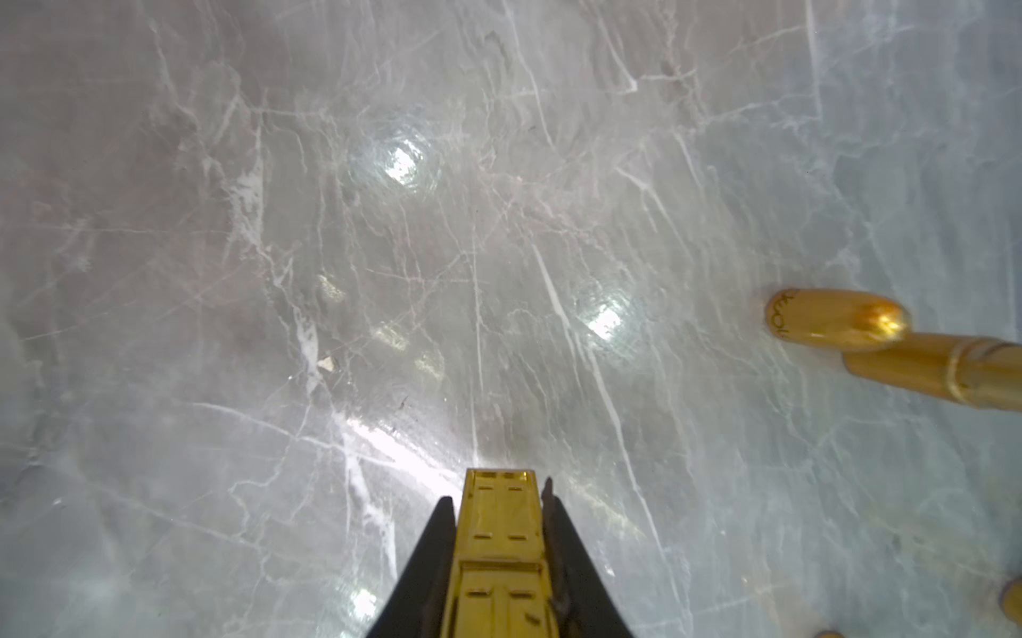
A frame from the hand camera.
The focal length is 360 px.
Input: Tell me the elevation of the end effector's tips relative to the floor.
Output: I'd estimate 1.9 inches.
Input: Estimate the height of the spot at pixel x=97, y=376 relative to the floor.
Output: It's 0.0 inches up.
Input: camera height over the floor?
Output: The camera is at 5.5 inches.
